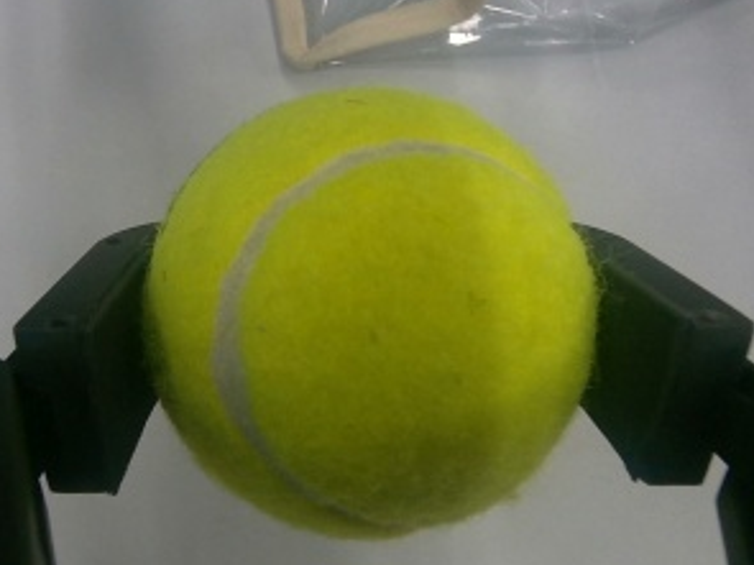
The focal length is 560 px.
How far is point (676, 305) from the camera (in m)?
0.074
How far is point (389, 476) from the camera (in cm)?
6.9
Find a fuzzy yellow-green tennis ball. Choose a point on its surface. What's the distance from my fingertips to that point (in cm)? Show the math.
Where the fingertips would meet: at (359, 303), depth ~ 11.2 cm
Fuzzy yellow-green tennis ball: at (371, 292), depth ~ 6.7 cm
Ahead = object depth - fingertip depth = 6.7 - 11.2 = -4.5 cm
Right of the fingertips ~ -0.2 cm
Down from the fingertips ~ -0.4 cm
Total distance = sqrt(ahead**2 + right**2 + down**2) = sqrt((-4.5)**2 + (-0.2)**2 + (-0.4)**2) = 4.5 cm
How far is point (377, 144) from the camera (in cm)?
7.3
